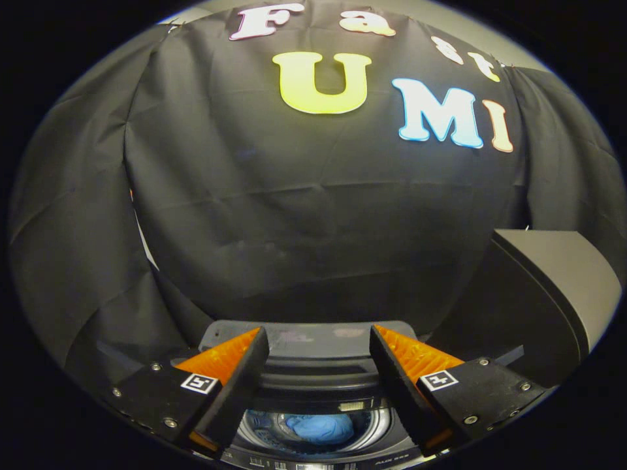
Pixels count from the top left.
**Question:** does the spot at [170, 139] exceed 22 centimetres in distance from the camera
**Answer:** Yes

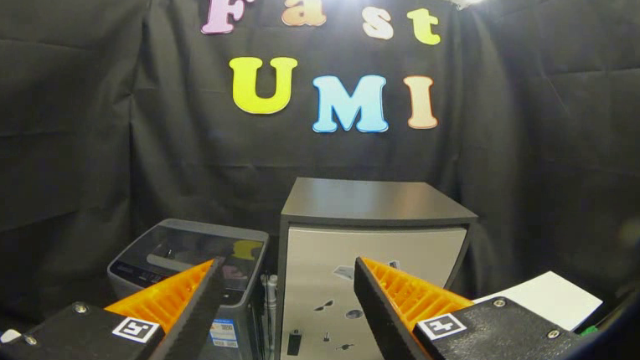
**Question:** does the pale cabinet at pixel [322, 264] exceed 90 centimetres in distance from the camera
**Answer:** No

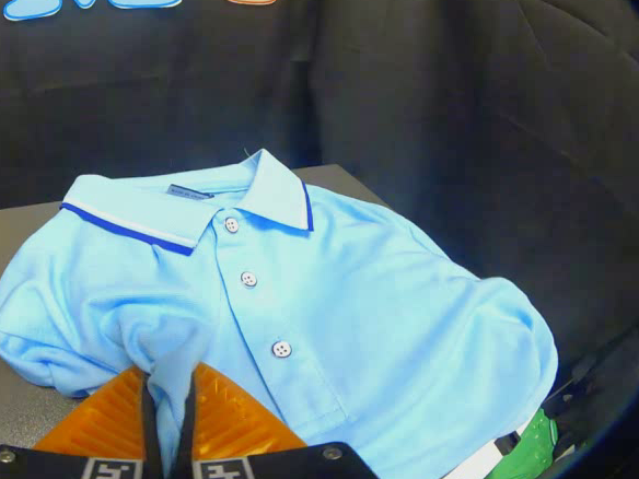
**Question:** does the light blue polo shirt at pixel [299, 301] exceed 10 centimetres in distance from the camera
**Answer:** Yes

